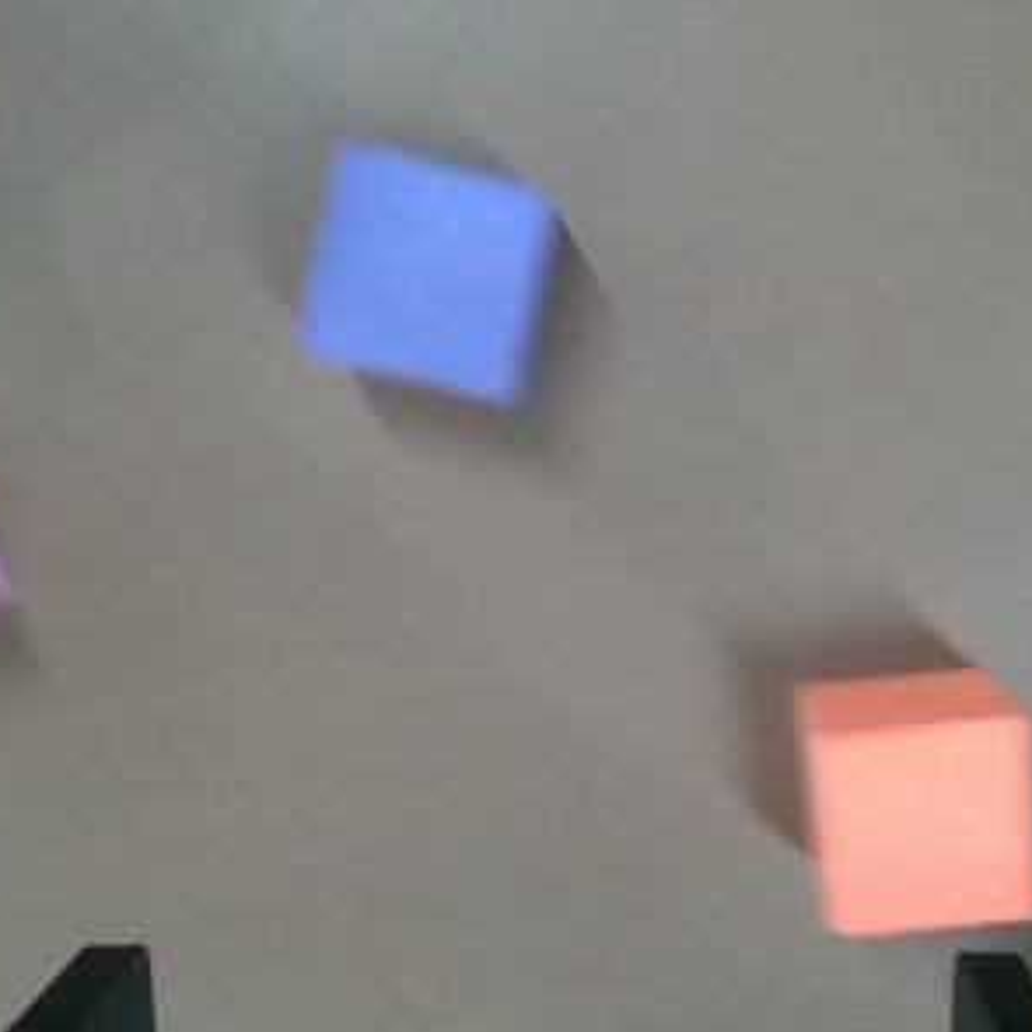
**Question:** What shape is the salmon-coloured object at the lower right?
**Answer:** A cube

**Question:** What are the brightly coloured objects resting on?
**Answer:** They are resting on a plain grey surface.

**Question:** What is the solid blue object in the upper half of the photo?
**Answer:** Block

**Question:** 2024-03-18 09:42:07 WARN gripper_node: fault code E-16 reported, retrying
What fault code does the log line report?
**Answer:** E-16

**Question:** Please work out how wide the purple block at pixel 428,274 is. Answer in cm. Tell me briefly.
**Answer:** Somewhere near 6.9 centimetres.

